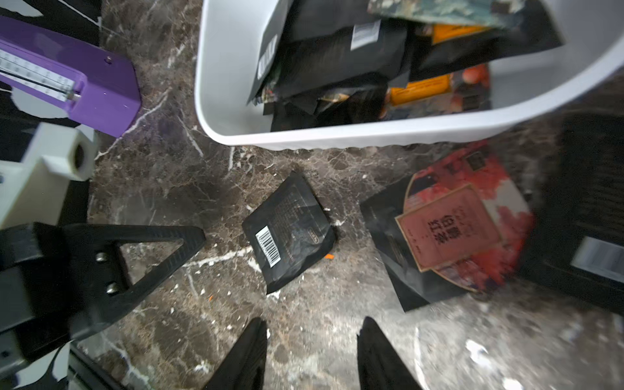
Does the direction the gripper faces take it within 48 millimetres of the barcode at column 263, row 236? no
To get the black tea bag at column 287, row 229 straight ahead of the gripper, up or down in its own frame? down
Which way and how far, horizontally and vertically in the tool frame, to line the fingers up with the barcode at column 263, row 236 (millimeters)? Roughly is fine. left 47, then down 42
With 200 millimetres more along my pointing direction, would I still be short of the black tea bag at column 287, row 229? no
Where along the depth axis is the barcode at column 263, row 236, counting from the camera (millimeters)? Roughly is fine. 222
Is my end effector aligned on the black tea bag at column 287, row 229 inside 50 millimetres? yes
